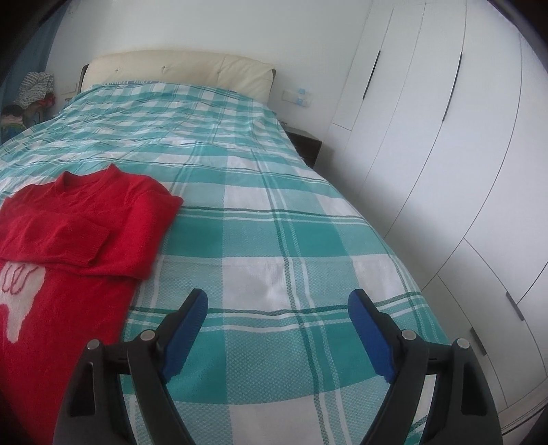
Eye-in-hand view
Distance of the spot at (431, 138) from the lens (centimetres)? Approx. 75.6 centimeters.
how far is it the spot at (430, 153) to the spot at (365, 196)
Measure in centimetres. Approx. 54.4 centimeters.
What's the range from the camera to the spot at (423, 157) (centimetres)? Approx. 82.2 centimeters.
